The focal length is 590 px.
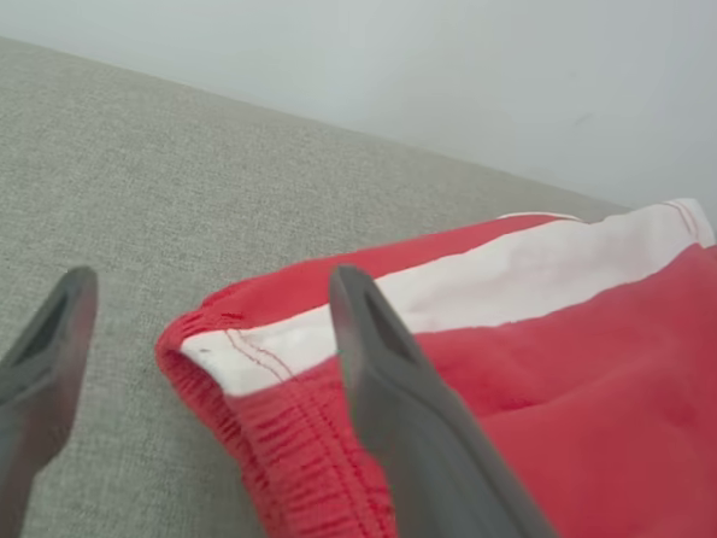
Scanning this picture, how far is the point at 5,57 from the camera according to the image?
0.302 m

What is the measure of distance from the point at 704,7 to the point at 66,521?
0.594m

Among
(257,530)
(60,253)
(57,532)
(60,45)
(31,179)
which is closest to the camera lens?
(57,532)

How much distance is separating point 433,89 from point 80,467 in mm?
476

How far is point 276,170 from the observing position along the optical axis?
29.6 cm

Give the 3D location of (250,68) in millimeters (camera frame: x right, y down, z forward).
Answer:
(-94, -179, 510)

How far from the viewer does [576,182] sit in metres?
0.623

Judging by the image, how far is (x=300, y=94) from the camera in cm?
53.2

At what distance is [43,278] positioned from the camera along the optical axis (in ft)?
0.605

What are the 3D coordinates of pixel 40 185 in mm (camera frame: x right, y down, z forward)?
(-130, -36, 219)

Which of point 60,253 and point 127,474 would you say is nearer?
point 127,474

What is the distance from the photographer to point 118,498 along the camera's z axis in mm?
144

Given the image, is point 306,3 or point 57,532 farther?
point 306,3

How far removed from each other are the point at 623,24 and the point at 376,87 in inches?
7.85

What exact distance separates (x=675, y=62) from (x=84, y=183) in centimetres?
51.8

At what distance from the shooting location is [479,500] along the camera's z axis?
6.9 centimetres

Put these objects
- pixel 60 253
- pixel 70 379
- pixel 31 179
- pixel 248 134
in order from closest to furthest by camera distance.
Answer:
1. pixel 70 379
2. pixel 60 253
3. pixel 31 179
4. pixel 248 134

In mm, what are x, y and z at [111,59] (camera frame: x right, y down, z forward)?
(-217, -190, 486)

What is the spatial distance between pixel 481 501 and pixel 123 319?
148mm

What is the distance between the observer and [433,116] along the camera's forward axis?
0.563 metres

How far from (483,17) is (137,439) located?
46.8 centimetres

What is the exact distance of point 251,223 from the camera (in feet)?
0.828

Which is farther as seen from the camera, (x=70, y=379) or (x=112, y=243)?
(x=112, y=243)
